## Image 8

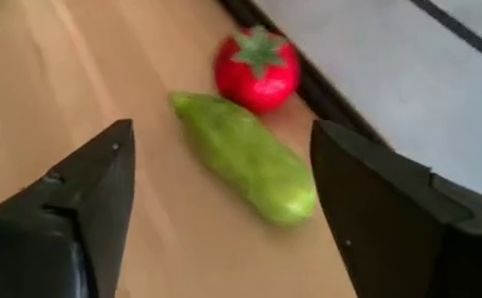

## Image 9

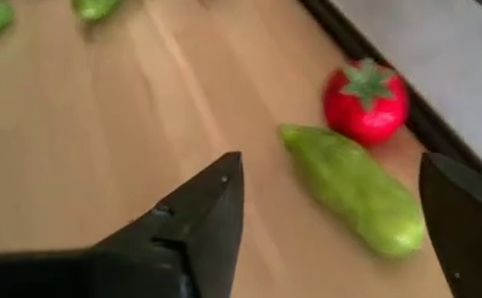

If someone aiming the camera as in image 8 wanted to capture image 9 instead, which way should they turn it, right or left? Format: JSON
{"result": "left"}
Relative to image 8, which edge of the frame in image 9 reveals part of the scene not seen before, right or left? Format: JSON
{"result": "left"}
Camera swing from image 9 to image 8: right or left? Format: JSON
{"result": "right"}
